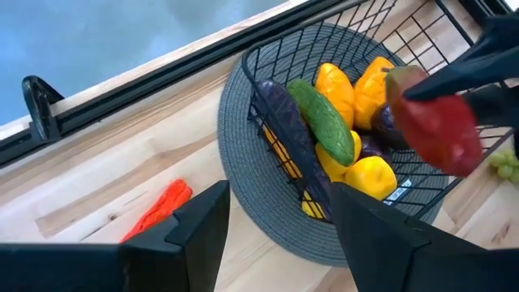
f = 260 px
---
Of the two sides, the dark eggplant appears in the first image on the right.
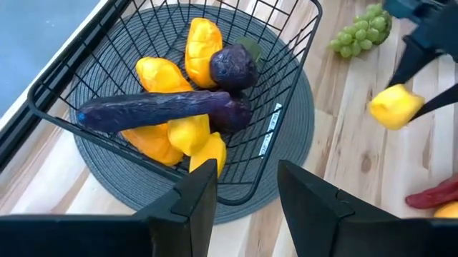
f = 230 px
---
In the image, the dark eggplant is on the left.
